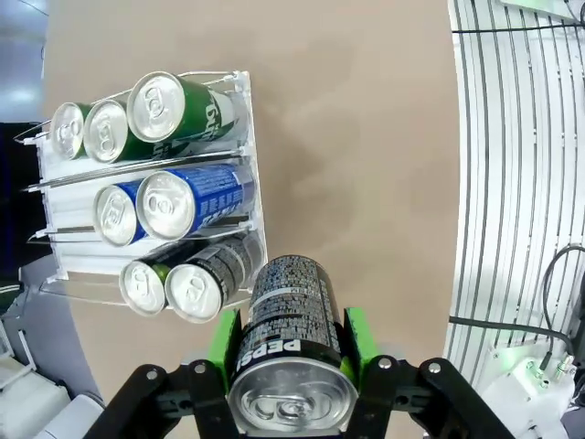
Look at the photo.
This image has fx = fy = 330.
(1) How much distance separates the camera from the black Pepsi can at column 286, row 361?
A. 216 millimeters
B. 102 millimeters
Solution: B
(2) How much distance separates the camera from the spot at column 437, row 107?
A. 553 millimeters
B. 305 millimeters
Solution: B
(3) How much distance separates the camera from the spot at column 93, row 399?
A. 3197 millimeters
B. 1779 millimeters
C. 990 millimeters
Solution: B
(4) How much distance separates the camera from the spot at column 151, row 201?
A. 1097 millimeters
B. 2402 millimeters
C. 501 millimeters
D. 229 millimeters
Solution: D
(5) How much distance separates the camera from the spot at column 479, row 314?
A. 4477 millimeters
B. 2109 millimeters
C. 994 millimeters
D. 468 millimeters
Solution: D
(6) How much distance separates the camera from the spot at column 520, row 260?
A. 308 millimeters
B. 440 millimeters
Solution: B
